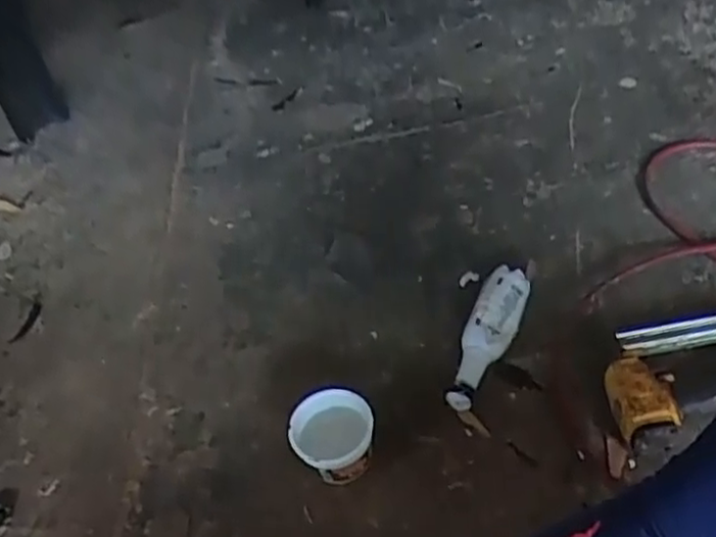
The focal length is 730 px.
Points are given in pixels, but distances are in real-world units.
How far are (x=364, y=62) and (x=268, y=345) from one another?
30.00 inches

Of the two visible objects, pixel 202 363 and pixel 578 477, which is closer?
pixel 578 477

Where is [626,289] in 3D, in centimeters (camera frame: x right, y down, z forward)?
(35.4, 2.8, 94.6)

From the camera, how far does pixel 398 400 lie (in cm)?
90.2

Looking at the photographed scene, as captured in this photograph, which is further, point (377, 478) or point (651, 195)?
point (651, 195)

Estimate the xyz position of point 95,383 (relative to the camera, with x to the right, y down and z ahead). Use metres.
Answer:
(-0.359, 0.158, 1.025)

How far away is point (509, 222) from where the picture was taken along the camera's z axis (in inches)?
42.85

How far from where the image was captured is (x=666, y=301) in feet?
3.153

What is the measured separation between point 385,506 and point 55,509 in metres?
0.400

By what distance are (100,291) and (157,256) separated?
0.338 feet

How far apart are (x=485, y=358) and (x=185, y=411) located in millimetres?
400

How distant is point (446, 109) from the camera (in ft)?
4.430

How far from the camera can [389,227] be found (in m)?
1.127

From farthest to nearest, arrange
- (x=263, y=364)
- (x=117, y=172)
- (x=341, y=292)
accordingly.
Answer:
(x=117, y=172)
(x=341, y=292)
(x=263, y=364)

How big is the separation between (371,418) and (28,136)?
3.415ft

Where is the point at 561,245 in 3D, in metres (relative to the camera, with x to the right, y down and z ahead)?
(0.294, -0.033, 1.045)

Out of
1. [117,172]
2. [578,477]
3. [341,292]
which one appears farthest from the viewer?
[117,172]

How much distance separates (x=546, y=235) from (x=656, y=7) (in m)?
0.629

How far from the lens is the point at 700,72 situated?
1242mm

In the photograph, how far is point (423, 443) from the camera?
0.866 meters

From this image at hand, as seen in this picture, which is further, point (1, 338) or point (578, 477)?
point (1, 338)

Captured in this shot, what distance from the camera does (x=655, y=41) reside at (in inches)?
51.39

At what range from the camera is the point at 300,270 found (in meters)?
1.110
